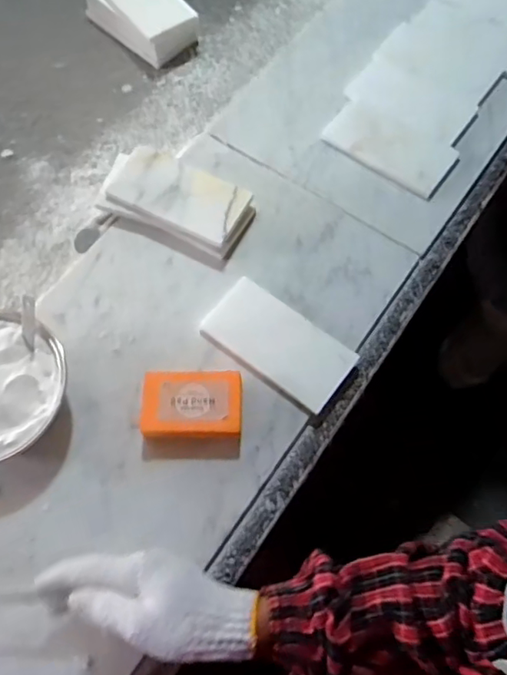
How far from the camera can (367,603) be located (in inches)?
15.74

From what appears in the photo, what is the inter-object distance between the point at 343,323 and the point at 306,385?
3.24 inches

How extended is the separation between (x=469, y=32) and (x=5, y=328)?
0.700 m

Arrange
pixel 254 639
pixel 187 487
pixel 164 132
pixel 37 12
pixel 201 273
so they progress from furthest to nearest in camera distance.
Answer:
pixel 37 12
pixel 164 132
pixel 201 273
pixel 187 487
pixel 254 639

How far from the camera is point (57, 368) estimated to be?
0.517 metres

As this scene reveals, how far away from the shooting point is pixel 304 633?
1.288ft

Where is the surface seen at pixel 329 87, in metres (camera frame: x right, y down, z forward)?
(0.098, -0.324, 0.711)

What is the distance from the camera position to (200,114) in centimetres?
70.5

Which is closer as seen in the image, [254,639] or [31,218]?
[254,639]

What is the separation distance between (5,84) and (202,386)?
0.516 m

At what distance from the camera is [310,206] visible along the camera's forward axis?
63.8 centimetres

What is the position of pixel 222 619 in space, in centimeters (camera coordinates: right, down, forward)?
(-2.2, 19.8, 39.4)

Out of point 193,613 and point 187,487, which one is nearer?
point 193,613

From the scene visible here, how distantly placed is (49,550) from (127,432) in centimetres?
12.3

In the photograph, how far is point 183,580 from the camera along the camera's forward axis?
40.7cm

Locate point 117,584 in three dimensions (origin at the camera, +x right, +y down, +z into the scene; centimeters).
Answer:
(-10.1, 18.4, 41.4)

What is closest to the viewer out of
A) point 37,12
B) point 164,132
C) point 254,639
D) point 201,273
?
point 254,639

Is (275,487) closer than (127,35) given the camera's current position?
Yes

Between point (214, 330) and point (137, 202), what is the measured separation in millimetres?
168

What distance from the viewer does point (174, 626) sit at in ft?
1.264

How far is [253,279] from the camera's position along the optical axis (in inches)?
23.65

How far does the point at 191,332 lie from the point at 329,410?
0.161 metres

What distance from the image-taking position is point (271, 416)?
0.539 m
